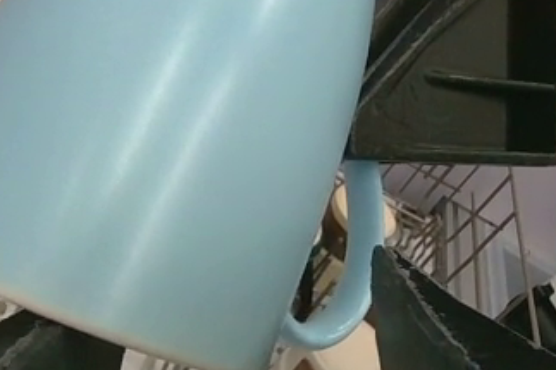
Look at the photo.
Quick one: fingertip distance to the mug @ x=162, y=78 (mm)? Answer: 54
